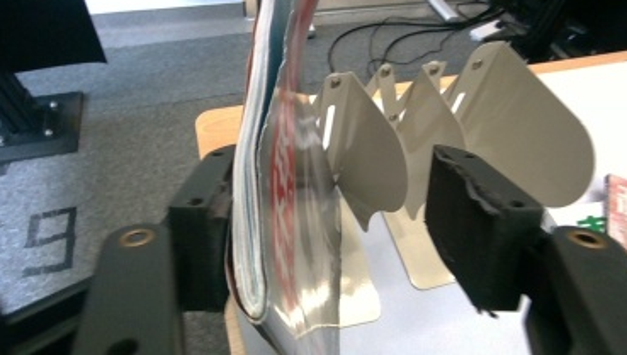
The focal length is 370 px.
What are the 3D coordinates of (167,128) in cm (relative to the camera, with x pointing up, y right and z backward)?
(17.6, -52.1, -131.5)

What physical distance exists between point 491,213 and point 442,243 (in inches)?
1.04

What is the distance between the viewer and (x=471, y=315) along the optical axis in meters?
0.338

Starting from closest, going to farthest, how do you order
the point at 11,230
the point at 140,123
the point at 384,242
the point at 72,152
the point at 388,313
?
the point at 388,313 < the point at 384,242 < the point at 11,230 < the point at 72,152 < the point at 140,123

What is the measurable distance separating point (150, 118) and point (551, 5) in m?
1.688

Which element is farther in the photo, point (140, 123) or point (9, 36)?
point (140, 123)

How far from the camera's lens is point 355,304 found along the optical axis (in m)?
0.336

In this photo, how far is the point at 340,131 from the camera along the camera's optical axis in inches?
13.16

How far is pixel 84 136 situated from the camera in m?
1.264

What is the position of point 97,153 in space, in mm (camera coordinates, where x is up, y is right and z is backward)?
(79, -717, -1223)

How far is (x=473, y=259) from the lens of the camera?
0.086 m

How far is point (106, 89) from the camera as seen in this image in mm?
1412

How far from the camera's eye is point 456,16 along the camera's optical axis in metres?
1.906

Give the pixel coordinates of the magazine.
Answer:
(284, 179)

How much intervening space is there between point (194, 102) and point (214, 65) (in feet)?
0.775

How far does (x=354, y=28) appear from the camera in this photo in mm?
1805

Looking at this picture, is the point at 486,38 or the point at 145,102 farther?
the point at 486,38

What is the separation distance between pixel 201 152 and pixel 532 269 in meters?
0.427
